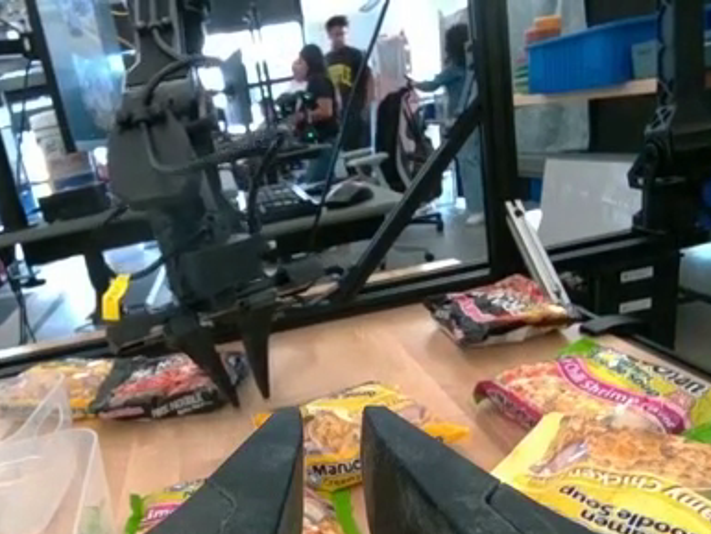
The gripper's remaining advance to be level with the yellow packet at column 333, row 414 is 0.279 metres.
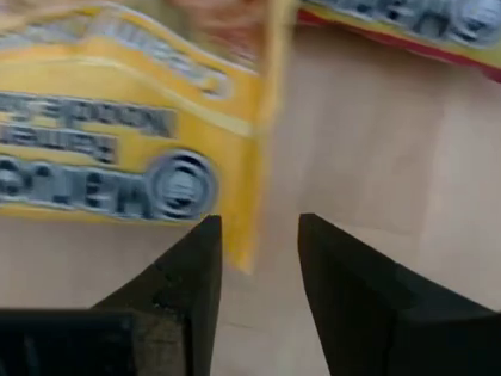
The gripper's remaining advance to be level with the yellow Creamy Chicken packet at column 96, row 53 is 0.022 metres.
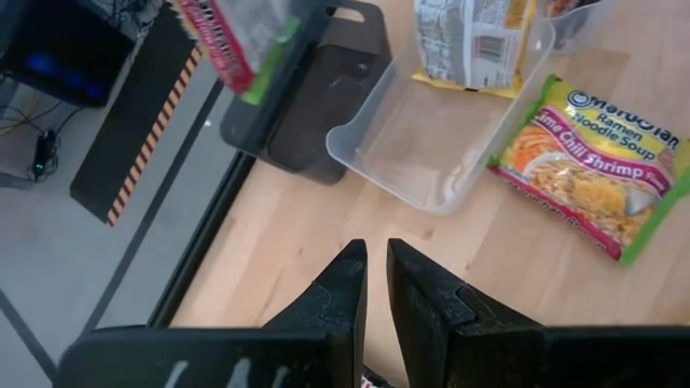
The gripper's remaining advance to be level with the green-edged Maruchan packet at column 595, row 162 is 0.189 metres.
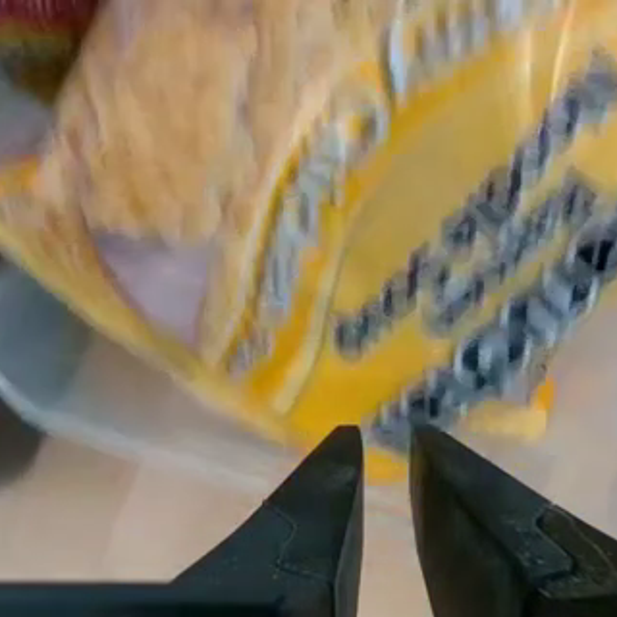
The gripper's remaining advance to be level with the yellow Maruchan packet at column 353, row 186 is 0.033 metres.
